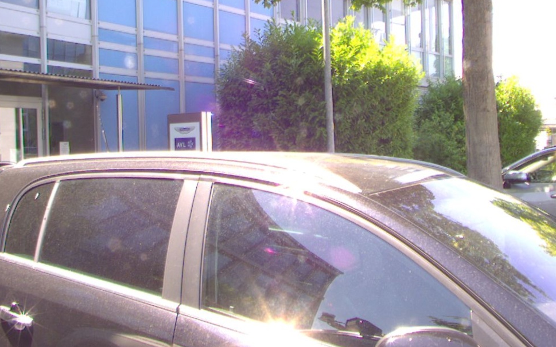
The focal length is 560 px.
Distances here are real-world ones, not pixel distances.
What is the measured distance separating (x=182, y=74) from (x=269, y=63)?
2966 millimetres

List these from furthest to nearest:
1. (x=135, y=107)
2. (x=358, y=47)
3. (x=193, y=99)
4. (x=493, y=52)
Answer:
1. (x=193, y=99)
2. (x=135, y=107)
3. (x=358, y=47)
4. (x=493, y=52)

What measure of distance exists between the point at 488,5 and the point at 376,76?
627 centimetres

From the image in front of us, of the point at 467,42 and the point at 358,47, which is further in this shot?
the point at 358,47

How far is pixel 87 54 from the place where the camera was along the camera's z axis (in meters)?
11.4

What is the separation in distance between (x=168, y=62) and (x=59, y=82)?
10.1ft

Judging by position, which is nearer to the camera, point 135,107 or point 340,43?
point 340,43

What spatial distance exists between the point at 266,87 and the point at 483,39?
20.7 feet

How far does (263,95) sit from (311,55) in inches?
48.5

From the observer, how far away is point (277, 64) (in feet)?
37.6

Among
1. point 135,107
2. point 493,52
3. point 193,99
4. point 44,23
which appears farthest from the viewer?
point 193,99

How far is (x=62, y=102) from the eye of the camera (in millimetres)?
11960

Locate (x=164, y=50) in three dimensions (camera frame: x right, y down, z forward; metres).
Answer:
(-2.63, -2.74, 12.84)

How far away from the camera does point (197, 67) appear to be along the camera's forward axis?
44.6 ft

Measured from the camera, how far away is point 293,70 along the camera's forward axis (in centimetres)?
1068

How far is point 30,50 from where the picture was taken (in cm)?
1164

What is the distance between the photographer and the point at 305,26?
11.7 m

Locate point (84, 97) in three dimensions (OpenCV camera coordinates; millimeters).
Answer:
(-4068, -1543, 11566)

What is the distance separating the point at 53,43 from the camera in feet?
36.2

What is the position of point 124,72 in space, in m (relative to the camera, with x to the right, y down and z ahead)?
(-3.31, -2.10, 11.93)

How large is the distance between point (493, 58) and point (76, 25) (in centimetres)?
845

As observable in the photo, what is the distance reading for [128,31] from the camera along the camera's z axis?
1199cm

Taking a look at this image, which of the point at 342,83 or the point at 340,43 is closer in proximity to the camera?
the point at 342,83
